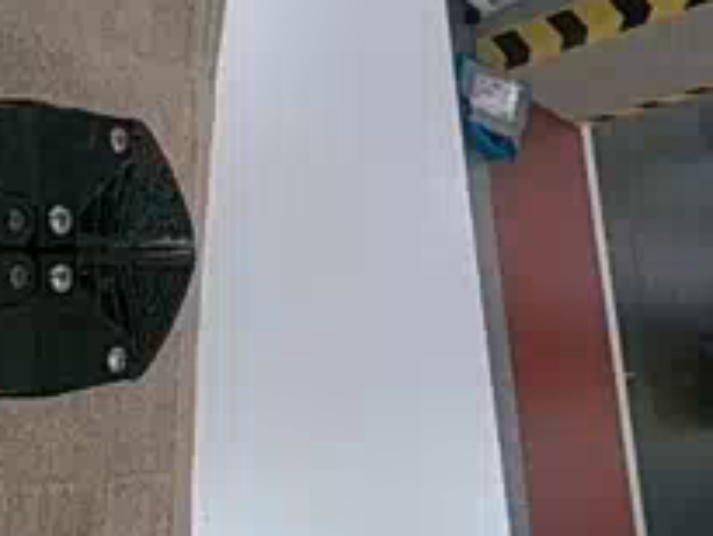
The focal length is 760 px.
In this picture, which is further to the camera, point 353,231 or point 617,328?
point 617,328

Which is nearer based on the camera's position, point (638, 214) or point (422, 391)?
point (422, 391)

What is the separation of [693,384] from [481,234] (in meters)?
2.22

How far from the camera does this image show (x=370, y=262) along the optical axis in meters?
0.40

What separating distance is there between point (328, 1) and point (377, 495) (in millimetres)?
258

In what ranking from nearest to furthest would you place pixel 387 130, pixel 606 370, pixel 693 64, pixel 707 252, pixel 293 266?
pixel 293 266 < pixel 387 130 < pixel 693 64 < pixel 606 370 < pixel 707 252

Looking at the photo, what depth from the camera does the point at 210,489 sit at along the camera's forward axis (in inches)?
11.82

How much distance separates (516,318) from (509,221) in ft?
1.05

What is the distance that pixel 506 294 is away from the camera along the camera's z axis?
7.767 ft

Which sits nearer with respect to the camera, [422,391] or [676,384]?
[422,391]

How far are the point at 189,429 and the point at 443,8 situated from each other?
33.7 cm

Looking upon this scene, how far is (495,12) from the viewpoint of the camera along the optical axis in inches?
89.51

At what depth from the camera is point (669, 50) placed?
226.9 centimetres

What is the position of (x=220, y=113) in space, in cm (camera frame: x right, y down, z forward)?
(-5.8, -6.8, 33.5)

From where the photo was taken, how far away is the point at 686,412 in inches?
142.74

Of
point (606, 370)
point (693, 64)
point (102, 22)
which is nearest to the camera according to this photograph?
point (102, 22)

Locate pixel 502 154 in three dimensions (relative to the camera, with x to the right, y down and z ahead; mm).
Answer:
(438, -337, 2206)

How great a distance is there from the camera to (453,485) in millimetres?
416

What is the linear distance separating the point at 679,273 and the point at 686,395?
0.70 m

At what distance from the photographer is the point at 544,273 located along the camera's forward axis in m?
2.60

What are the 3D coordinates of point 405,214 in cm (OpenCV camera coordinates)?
(2.9, -3.1, 42.6)

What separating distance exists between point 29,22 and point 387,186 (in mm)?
205

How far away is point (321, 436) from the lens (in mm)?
349
